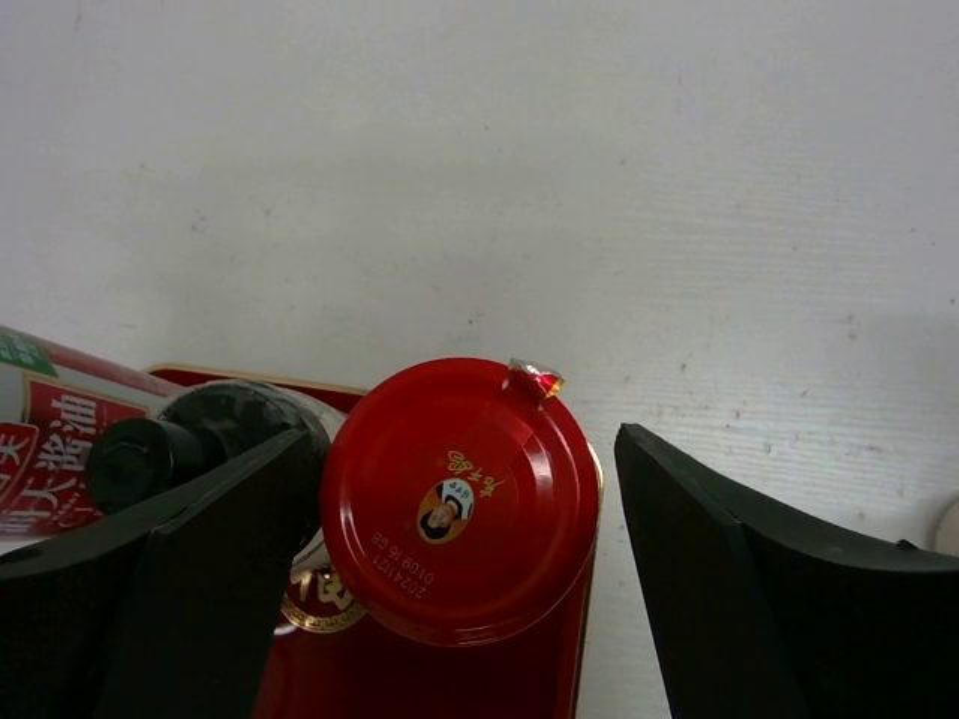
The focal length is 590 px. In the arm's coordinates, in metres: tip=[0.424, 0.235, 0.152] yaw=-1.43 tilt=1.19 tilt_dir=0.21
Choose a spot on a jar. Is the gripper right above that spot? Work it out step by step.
Jar: at (457, 502)
Where the gripper would land: (462, 441)
Error right in the picture ≈ 0.002 m
Error up in the picture ≈ -0.015 m
Picture right, in the arm's axes = (cos(yaw), sin(yaw)) = (cos(-1.43), sin(-1.43)) = (0.140, -0.990)
Picture up, in the arm's axes = (-sin(yaw), cos(yaw)) = (0.990, 0.140)
Move = error right * picture right + error up * picture up = 0.002 * (0.140, -0.990) + (-0.015) * (0.990, 0.140) = (-0.015, -0.004) m
Target = tip + move = (0.424, 0.235) + (-0.015, -0.004) = (0.409, 0.231) m
Distance to move = sqrt((-0.015)^2 + (-0.004)^2) = 0.016 m
Lined up (within 0.02 m)? 0.016 < 0.02, so yes
